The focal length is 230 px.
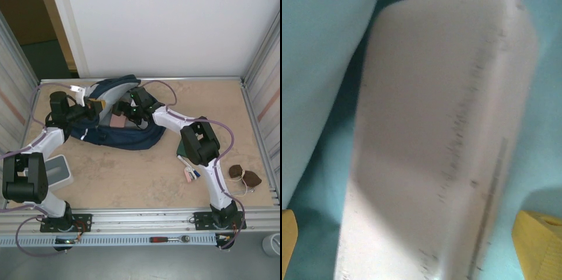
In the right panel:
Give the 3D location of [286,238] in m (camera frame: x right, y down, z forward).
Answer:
(-0.053, 0.039, 0.085)

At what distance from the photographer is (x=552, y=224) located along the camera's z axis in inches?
3.27

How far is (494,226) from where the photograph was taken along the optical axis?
0.099 m

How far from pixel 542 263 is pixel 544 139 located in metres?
0.043

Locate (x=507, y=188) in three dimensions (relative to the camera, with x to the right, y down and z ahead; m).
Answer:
(0.035, 0.020, 0.097)

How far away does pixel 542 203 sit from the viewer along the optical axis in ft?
0.295

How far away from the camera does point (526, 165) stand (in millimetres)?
93

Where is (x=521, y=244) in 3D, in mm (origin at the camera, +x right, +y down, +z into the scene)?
(38, 40, 91)

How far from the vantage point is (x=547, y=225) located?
79mm

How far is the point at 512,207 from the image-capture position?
97mm

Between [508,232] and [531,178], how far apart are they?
26mm

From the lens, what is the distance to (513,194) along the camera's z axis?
0.096 meters

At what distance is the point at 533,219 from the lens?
0.084 m

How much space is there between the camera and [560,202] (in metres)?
0.086
